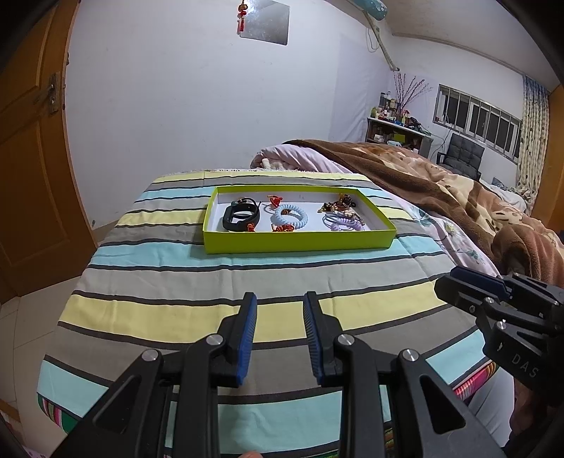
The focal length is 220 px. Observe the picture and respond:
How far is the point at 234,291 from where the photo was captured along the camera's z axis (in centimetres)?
22.8

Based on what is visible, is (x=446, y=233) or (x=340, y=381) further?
(x=446, y=233)

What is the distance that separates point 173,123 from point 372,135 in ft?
7.03

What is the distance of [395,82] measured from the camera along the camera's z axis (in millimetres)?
1873

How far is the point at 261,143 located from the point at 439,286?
157.8cm

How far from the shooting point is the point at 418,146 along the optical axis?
1.86 meters

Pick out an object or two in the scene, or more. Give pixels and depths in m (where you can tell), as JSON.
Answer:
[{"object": "black band", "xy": [241, 216]}, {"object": "striped cloth", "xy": [211, 282], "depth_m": 0.234}, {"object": "light-blue coil ring", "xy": [291, 215]}, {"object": "lime-green tray", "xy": [300, 242], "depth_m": 0.278}]

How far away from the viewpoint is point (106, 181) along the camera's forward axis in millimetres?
939

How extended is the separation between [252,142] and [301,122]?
48.0cm

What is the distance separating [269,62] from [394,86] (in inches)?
73.05

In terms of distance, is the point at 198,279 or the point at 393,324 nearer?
the point at 393,324

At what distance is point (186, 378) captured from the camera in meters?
0.06

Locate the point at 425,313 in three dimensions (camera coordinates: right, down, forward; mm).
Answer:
(178, 86, 210)

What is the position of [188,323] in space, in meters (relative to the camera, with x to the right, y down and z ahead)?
(-0.088, 0.079, 0.187)

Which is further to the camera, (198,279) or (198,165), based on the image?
(198,165)

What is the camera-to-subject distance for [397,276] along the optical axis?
10.29 inches

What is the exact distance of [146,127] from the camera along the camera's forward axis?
3.080 ft

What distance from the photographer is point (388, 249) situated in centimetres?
30.9
